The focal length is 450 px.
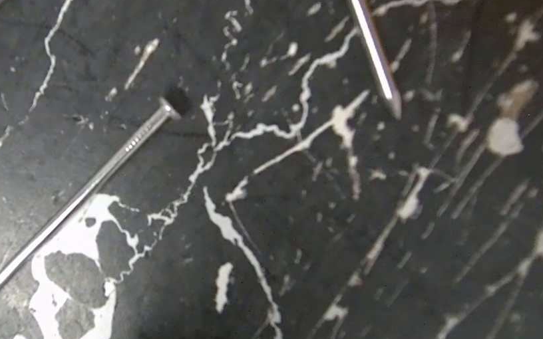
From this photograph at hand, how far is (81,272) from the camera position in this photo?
10.2 centimetres

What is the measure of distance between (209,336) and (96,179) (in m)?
0.045

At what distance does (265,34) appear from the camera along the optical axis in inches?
4.09

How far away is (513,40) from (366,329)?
64 millimetres

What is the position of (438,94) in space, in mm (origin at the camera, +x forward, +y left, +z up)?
(110, -33, 15)

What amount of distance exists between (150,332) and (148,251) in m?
0.019

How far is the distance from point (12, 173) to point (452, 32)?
102 mm

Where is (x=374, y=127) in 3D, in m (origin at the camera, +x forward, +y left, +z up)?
(0.109, -0.020, 0.008)

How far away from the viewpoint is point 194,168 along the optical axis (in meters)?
0.104

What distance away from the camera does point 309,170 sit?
0.108m

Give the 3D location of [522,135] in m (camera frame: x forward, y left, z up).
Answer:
(0.113, -0.048, 0.006)

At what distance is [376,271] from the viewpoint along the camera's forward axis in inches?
4.40

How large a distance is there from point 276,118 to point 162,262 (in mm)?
41

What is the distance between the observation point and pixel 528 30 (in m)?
0.111

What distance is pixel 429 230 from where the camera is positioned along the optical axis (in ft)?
0.369

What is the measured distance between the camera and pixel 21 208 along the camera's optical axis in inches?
3.89

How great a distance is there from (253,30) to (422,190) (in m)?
0.049

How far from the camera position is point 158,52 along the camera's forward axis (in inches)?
3.96
